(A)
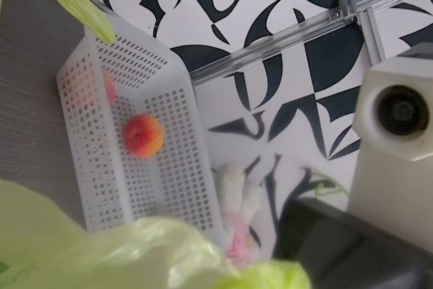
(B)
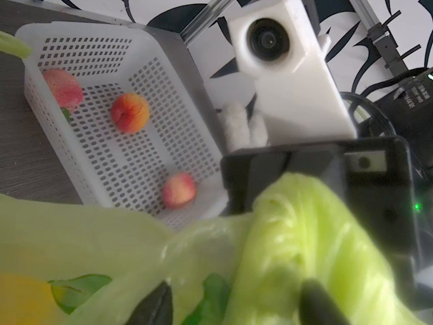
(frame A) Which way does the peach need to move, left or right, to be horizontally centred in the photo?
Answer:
Right
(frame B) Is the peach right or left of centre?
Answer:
Left
